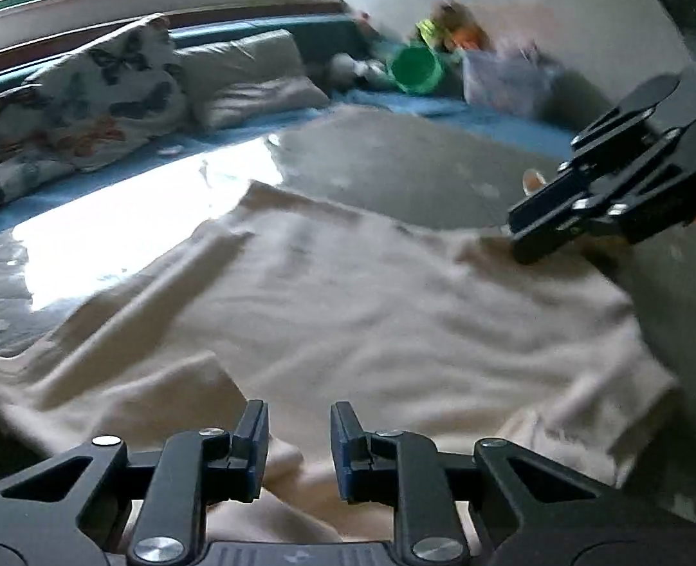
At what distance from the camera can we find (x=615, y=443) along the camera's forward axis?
7.53 inches

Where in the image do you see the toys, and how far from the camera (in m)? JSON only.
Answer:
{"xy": [451, 26], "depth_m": 2.039}

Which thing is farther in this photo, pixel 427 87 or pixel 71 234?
pixel 427 87

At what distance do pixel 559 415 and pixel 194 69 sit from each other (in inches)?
72.76

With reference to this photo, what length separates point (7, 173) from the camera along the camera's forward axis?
116.6cm

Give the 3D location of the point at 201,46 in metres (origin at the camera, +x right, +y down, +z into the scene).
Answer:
(-0.590, -0.999, 1.755)

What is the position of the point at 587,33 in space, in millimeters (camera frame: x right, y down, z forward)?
(1022, -1030, 1609)

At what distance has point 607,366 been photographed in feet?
0.745

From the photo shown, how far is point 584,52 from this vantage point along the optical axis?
5.450ft

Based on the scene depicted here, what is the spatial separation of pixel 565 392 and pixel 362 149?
0.376 m

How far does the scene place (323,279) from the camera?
1.010 feet

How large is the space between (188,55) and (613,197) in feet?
6.037

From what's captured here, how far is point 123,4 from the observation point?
6.477 ft

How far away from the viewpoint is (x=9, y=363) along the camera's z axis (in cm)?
22.2

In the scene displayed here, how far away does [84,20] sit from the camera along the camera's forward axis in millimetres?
1866

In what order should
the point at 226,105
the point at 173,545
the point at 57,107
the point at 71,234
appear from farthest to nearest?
the point at 226,105
the point at 57,107
the point at 71,234
the point at 173,545

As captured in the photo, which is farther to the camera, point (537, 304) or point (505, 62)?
point (505, 62)

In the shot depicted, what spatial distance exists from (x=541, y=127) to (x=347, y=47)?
1.091 metres
